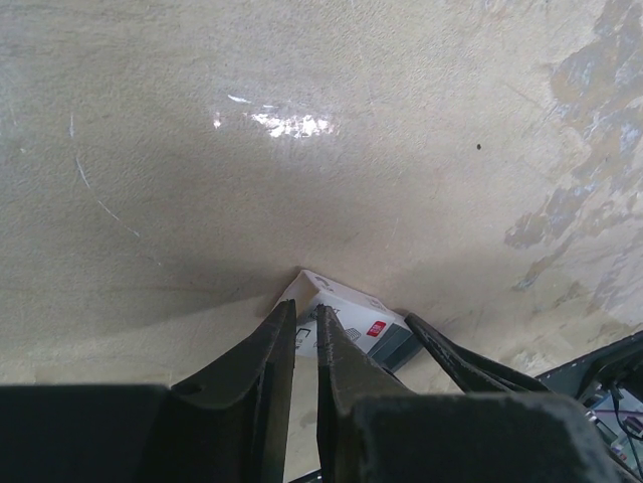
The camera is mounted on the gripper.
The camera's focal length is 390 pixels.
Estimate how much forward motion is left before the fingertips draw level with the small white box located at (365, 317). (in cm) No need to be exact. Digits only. 1
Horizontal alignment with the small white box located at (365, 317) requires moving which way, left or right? right
